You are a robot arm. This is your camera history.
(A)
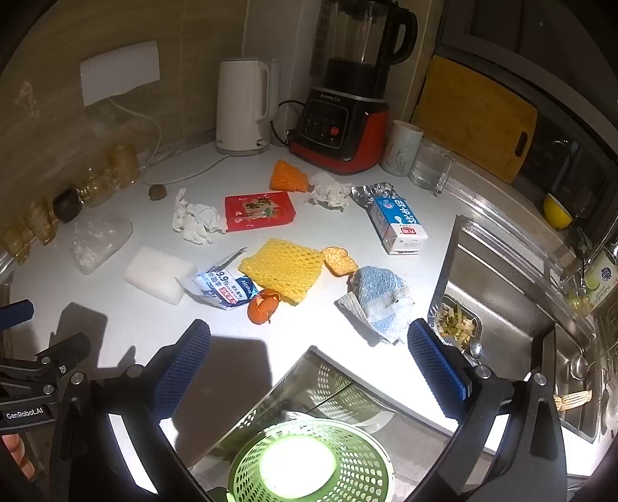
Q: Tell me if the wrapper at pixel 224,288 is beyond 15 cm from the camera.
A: Yes
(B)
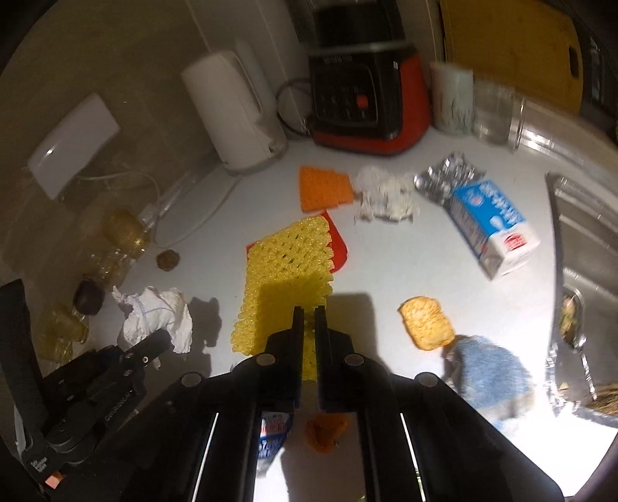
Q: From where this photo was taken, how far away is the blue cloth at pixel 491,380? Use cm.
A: 10.8 cm
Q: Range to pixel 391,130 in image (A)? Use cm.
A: 51.8 cm
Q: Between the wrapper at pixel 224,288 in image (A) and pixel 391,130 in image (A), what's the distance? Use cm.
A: 53.3 cm
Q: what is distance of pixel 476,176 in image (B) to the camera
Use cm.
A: 28.2 cm
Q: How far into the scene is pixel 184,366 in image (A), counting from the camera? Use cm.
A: 7.7 cm
